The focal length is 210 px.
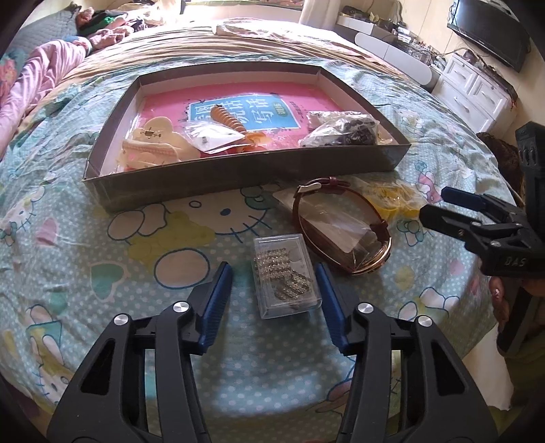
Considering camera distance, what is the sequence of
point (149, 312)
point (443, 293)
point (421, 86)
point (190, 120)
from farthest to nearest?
point (421, 86)
point (190, 120)
point (443, 293)
point (149, 312)

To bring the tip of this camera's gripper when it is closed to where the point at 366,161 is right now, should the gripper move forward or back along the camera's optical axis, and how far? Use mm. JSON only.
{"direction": "forward", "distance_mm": 51}

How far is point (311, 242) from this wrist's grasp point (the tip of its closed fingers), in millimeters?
32

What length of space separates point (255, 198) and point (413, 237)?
14.6 cm

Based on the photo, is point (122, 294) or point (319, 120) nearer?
point (122, 294)

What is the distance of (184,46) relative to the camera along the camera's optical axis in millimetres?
441

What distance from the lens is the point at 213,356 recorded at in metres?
0.095

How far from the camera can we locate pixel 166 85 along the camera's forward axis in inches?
9.47

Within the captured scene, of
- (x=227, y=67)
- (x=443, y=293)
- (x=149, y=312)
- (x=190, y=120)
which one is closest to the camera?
(x=149, y=312)

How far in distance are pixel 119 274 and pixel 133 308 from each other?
0.083 ft

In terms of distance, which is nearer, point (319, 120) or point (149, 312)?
point (149, 312)

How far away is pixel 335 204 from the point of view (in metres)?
0.139

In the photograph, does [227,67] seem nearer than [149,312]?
No

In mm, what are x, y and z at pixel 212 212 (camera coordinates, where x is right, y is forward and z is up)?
(-43, 146, 4)

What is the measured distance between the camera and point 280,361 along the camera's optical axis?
98 mm

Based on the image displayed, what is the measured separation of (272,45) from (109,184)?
63.7 centimetres

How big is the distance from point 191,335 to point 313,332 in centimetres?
7.5

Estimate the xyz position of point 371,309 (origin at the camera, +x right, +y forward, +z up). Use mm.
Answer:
(41, 73, -38)

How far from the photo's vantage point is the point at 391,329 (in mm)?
65

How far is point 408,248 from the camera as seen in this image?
152mm

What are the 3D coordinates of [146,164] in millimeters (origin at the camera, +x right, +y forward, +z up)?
(-98, 140, 42)

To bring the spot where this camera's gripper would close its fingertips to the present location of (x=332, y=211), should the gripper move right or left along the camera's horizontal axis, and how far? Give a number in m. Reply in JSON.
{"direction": "right", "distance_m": 0.042}

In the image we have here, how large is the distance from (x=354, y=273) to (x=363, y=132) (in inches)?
4.56

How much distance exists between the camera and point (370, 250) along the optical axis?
0.412 ft

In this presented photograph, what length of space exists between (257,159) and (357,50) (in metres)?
1.051

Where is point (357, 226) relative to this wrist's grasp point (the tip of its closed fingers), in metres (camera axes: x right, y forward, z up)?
(0.059, 0.005, 0.028)

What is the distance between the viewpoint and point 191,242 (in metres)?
0.130
